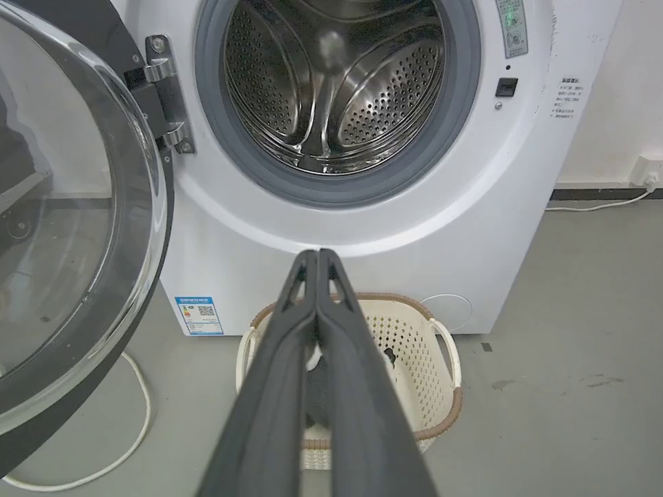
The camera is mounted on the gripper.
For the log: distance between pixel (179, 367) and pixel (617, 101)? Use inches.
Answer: 50.5 in
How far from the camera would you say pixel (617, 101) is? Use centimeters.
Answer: 89.4 cm
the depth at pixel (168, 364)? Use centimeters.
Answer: 65.7 cm
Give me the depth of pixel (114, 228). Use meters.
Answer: 0.335 m
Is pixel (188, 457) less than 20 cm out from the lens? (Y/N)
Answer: N
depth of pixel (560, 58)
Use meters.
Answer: 0.360 m
